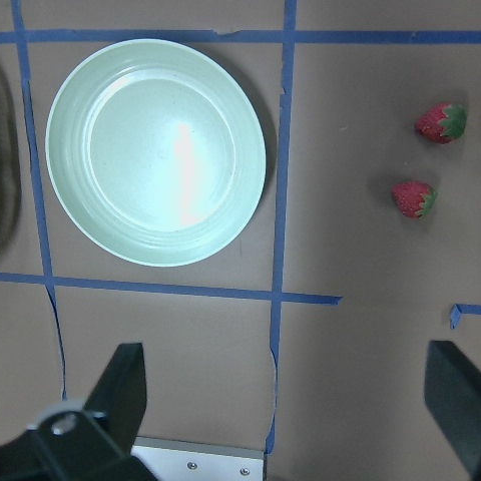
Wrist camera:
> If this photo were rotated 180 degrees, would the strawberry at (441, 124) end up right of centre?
no
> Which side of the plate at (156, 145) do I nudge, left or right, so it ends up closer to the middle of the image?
left
